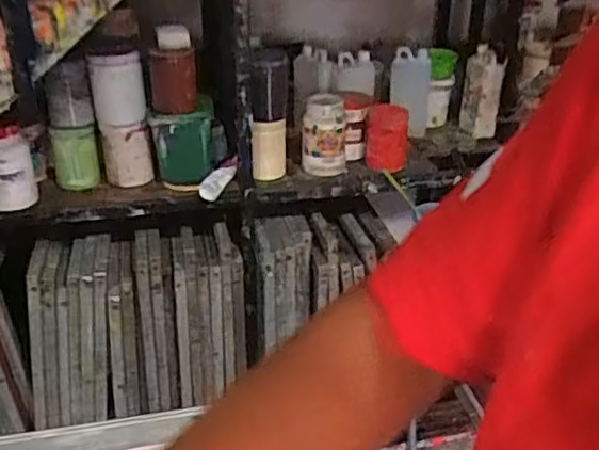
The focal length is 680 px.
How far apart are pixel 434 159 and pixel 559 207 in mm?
1312

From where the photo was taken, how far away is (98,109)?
1.324 meters

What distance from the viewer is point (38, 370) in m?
1.454

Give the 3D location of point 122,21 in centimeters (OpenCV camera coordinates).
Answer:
(-29.2, -33.5, 112.9)

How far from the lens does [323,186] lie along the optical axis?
1514 mm

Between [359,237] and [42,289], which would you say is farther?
[359,237]

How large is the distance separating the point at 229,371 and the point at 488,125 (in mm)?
875

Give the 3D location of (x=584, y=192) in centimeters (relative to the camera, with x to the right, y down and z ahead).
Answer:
(11.1, -1.3, 26.1)

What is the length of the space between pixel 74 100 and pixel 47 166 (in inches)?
7.02

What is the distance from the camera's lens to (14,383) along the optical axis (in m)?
1.506

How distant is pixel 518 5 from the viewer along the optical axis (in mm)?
1583

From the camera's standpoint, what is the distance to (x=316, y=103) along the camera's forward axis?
1438 mm

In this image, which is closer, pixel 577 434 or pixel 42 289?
pixel 577 434

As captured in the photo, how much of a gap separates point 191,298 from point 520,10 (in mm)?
1040

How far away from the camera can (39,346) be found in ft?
4.697

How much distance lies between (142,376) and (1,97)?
737 mm

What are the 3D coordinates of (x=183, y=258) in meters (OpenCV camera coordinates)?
(-0.249, 0.073, 1.464)

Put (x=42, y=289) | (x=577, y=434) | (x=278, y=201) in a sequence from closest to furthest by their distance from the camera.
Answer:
(x=577, y=434), (x=42, y=289), (x=278, y=201)

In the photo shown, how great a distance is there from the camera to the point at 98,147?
1.392 m

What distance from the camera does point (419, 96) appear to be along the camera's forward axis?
160.5 cm

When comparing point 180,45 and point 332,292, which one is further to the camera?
point 332,292

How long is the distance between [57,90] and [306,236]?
23.40 inches

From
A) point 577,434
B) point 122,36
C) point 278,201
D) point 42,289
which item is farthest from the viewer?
point 278,201
